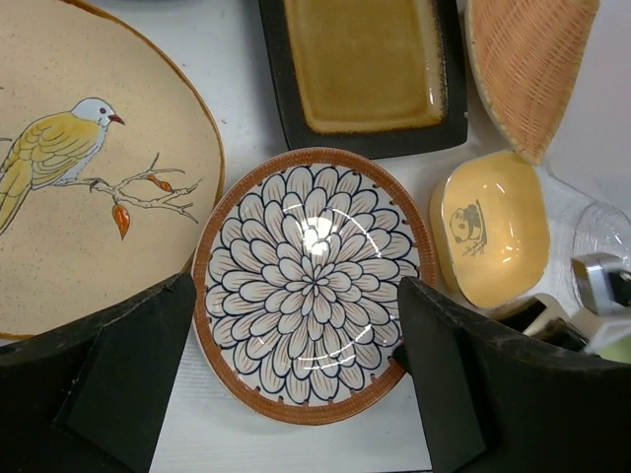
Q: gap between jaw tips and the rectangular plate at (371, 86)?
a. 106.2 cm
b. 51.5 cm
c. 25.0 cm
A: c. 25.0 cm
